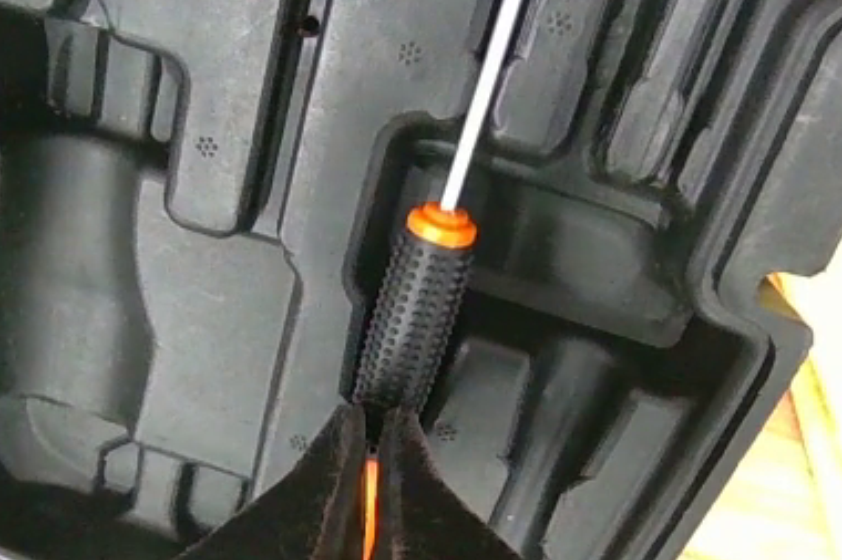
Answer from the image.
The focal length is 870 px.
Query: How far ahead of the fingertips, in the direction they point, is the tool case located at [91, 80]?
Result: 5.1 cm.
Query: How far is it from the fingertips to the small screwdriver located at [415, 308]?
Result: 2.5 cm.
Query: sideways offset the tool case vs gripper
Result: Left 5.1 cm.
